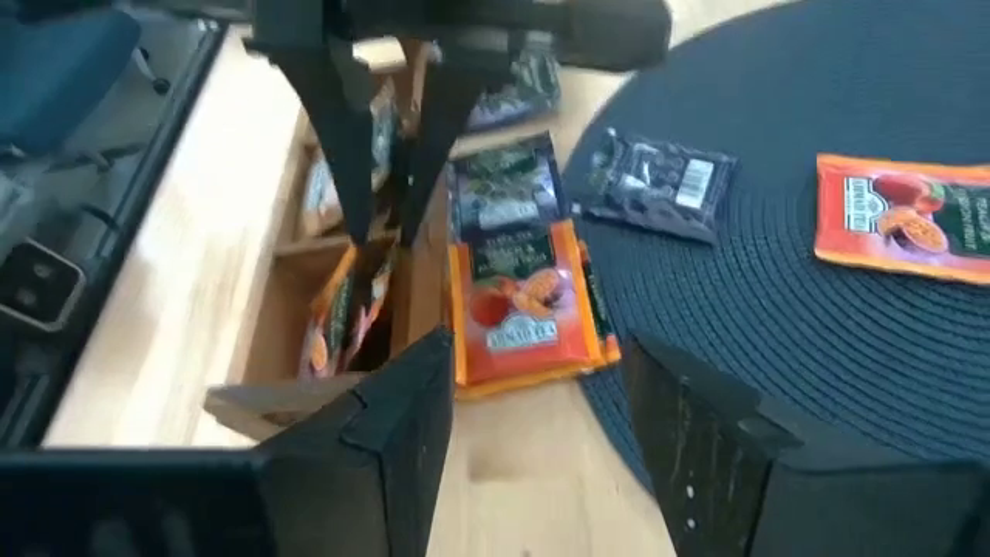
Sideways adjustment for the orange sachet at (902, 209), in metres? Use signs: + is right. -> +0.179
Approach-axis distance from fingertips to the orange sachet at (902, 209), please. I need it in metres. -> 0.132
